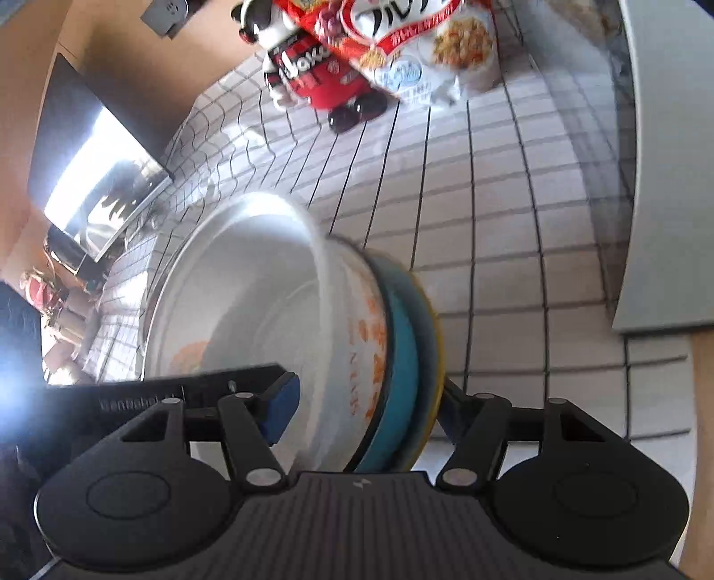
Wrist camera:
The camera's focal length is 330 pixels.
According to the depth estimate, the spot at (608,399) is 12.7 cm from the camera.
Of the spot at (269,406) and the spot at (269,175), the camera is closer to the spot at (269,406).
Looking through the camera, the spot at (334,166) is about 39.1 cm away.
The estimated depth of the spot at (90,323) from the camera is 77.3 cm.
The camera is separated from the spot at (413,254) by 24.6 cm.
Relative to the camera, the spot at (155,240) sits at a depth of 57.4 cm.
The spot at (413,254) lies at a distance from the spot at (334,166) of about 20.9 cm.
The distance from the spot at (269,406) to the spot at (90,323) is 105.4 cm.
